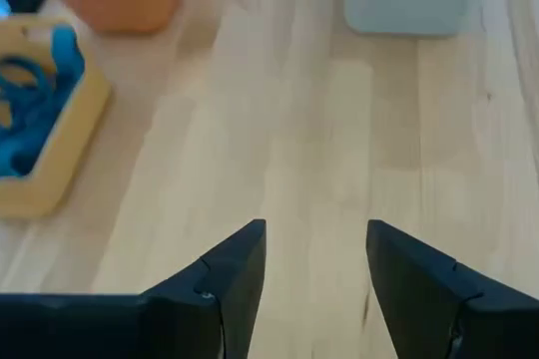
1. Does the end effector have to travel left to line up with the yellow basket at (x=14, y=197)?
Yes
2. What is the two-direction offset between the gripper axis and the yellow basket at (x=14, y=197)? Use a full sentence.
It's 240 millimeters to the left and 50 millimeters down in the gripper's frame.
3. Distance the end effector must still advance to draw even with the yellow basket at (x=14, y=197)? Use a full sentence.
The yellow basket at (x=14, y=197) lies ahead of the gripper tips, along the gripper axis, by 156 millimeters.
